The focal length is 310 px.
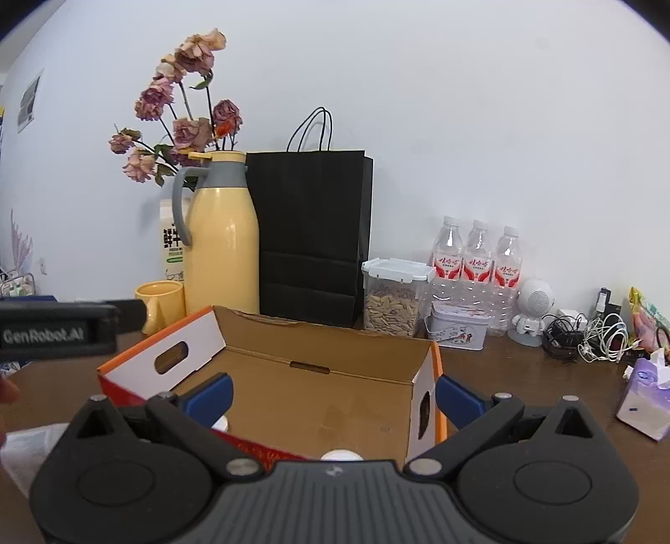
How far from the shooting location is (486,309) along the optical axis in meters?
0.569

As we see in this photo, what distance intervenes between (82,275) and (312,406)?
1203 millimetres

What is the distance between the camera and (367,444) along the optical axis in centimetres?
30.0

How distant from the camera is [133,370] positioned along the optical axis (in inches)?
11.40

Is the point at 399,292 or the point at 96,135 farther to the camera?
the point at 96,135

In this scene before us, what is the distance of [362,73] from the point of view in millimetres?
543

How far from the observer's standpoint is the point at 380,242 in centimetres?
64.9

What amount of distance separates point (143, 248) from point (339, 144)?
0.668 metres

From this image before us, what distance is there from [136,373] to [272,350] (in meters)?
0.201

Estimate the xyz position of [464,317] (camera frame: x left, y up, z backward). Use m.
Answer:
(-0.224, -0.027, -0.512)

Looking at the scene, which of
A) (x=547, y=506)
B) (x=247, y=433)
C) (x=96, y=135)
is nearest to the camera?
(x=547, y=506)

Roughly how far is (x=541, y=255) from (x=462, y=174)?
24.2 centimetres

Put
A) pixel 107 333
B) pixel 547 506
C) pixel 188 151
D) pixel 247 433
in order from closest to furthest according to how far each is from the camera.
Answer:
pixel 547 506 → pixel 107 333 → pixel 247 433 → pixel 188 151

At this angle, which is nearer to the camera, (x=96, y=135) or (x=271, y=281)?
(x=271, y=281)

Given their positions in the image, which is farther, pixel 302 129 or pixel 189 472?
pixel 302 129

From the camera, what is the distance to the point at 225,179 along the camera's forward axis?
0.458m

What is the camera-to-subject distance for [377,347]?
0.402 metres

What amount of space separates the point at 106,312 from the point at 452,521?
148mm

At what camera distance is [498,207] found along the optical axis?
56.0 cm

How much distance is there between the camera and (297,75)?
576mm

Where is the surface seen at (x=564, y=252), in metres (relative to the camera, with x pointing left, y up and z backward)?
(-0.499, 0.107, -0.541)

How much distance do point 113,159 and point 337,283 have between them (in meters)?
0.903

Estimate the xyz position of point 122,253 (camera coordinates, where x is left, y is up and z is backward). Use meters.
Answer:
(0.715, 0.163, -0.858)
